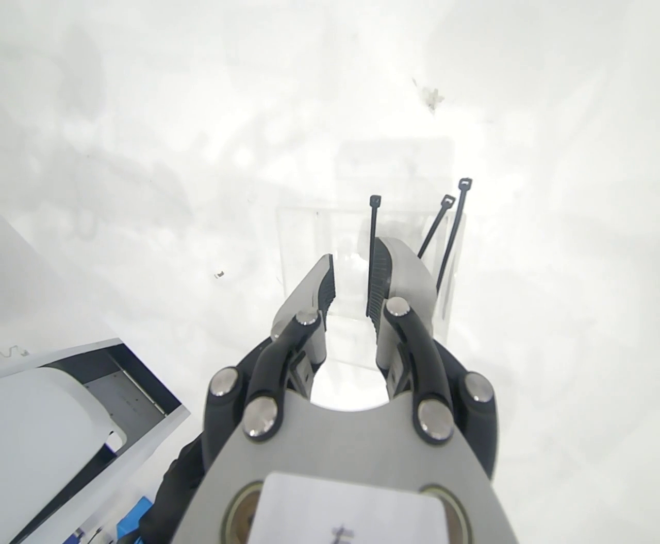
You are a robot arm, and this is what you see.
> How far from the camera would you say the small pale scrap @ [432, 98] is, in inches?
4.8in
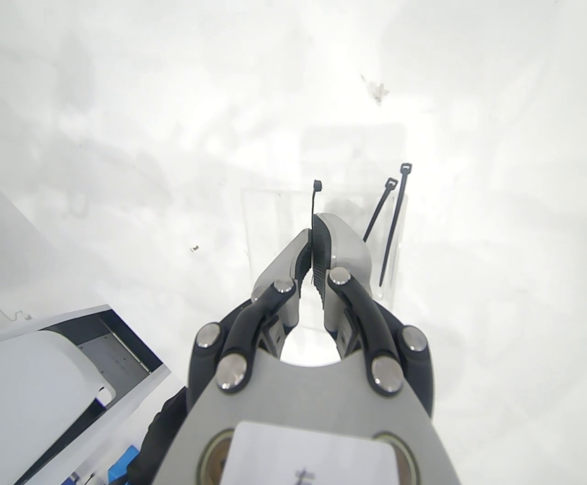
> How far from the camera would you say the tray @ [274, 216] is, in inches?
6.7in
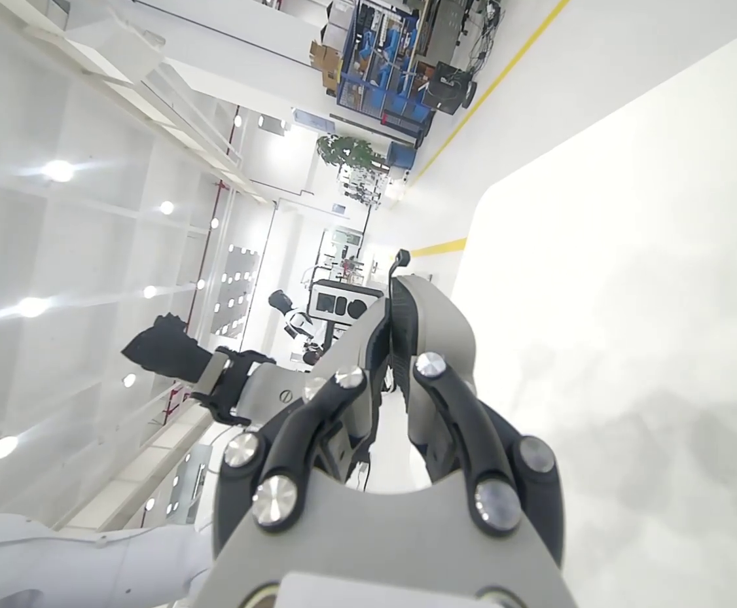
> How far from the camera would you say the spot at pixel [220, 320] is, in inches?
271.0in
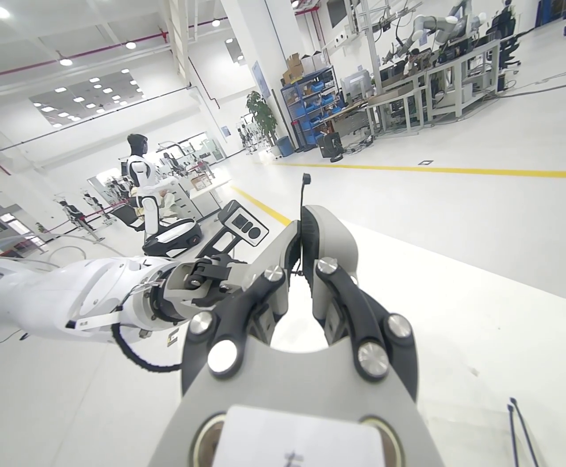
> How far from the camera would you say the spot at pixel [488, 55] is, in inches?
121.3in
